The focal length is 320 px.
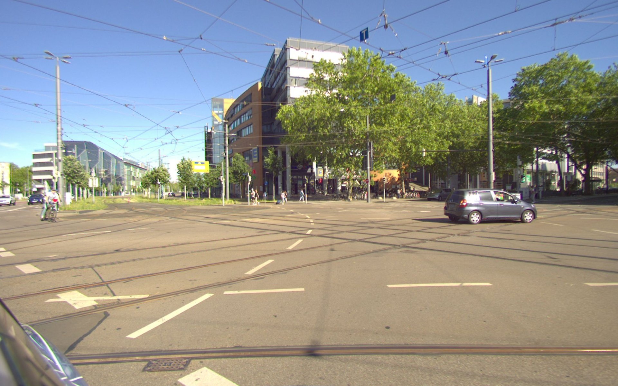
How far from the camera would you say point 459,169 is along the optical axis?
71.2 metres

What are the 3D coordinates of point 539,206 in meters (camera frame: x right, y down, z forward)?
(24.37, 1.43, 33.21)

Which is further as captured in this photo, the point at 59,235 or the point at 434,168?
the point at 434,168

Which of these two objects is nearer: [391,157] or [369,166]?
[369,166]

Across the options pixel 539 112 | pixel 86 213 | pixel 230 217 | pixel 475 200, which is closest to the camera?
pixel 475 200

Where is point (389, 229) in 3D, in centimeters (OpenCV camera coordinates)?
(345, 148, 1293)

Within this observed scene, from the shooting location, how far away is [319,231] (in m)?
12.9

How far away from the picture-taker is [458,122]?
5810 cm

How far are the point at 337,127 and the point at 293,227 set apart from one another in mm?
29290

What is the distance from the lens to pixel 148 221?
698 inches

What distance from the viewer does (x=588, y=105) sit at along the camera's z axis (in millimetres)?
41414

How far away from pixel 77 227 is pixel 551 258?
693 inches

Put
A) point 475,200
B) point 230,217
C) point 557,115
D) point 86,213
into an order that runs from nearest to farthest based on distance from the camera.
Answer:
point 475,200 < point 230,217 < point 86,213 < point 557,115

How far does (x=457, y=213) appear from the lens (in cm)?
1343

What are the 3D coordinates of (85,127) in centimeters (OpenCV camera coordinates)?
(-1500, -428, 2206)

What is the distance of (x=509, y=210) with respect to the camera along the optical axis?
13.7 m

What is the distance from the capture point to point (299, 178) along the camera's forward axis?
6827cm

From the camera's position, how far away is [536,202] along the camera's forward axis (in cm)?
3280

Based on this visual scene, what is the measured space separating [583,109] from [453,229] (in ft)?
157

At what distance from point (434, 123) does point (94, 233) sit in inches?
1892

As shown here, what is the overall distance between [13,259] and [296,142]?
3739cm

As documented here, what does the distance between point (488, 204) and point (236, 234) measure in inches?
442

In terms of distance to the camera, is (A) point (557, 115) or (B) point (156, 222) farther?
(A) point (557, 115)
